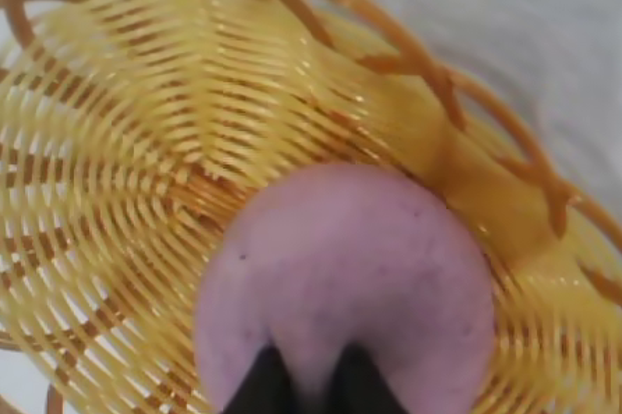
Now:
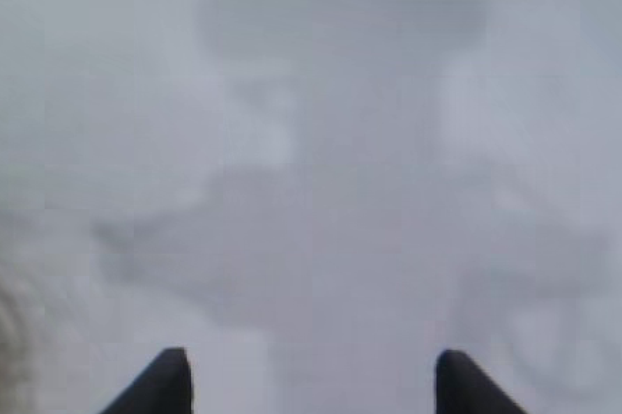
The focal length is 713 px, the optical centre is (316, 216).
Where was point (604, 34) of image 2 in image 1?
out of view
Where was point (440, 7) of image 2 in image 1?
out of view
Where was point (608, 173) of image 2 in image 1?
out of view
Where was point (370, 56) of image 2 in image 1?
out of view
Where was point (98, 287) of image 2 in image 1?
out of view
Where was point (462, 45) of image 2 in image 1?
out of view
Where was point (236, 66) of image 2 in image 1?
out of view
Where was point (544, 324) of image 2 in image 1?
out of view
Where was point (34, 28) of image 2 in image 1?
out of view
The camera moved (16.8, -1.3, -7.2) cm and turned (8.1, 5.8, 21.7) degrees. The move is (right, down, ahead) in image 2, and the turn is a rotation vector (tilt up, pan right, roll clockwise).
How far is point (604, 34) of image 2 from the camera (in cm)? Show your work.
In image 1: out of view, so can't triangulate
Estimated depth ≈ 21.8 cm
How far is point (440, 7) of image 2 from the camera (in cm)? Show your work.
In image 1: out of view, so can't triangulate
Estimated depth ≈ 21.9 cm
